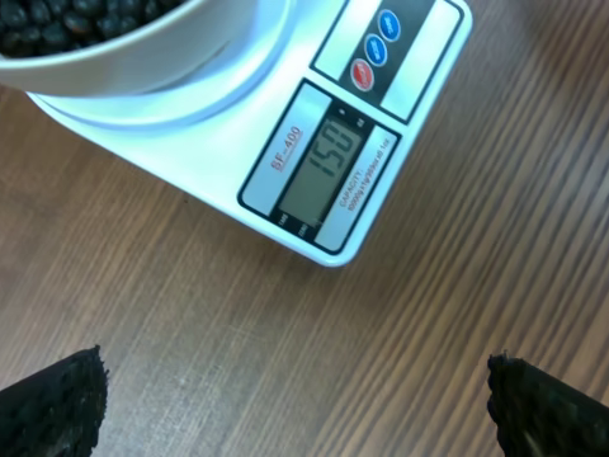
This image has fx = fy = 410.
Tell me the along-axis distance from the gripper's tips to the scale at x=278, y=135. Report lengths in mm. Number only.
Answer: 124
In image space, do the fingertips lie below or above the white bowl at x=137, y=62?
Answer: below
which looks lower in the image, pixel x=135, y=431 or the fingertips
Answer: pixel x=135, y=431
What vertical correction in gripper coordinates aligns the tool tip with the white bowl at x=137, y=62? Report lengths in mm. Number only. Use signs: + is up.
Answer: 63
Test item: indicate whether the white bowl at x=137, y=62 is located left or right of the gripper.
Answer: left
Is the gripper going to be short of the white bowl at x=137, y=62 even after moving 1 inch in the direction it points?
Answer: yes
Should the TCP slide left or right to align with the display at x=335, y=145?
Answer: right
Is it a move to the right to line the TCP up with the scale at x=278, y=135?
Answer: no
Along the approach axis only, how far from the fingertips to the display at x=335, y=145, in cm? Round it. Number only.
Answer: 13
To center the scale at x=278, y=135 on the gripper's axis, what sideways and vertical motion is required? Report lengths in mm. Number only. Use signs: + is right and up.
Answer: -13, 27
